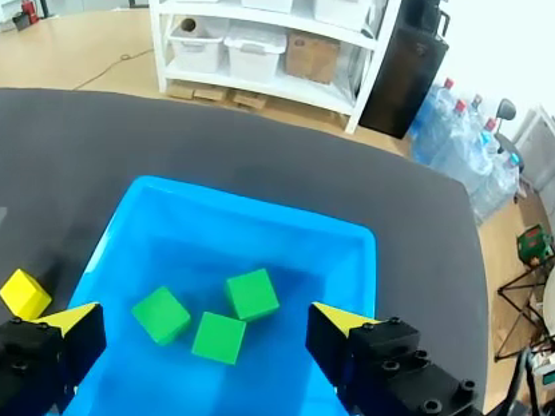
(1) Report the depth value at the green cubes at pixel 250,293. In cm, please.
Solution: I'd estimate 18.2 cm.
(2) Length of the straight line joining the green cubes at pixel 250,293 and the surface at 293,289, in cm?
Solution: Just about 5.0 cm.
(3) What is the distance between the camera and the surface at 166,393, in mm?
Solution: About 158 mm from the camera.
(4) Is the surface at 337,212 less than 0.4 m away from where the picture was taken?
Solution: Yes.
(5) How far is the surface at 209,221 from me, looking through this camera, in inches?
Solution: Approximately 7.5 in.
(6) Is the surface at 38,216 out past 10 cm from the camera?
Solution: Yes.
